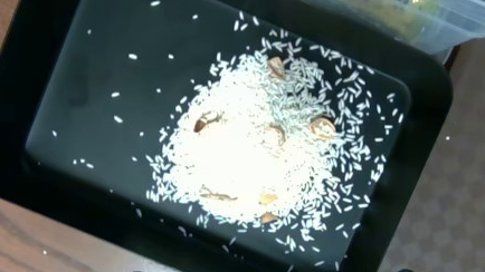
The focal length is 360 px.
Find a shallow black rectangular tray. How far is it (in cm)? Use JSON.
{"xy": [10, 145], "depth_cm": 25.0}
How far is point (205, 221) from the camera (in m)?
0.266
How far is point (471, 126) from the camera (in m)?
0.265
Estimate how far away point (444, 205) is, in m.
0.268
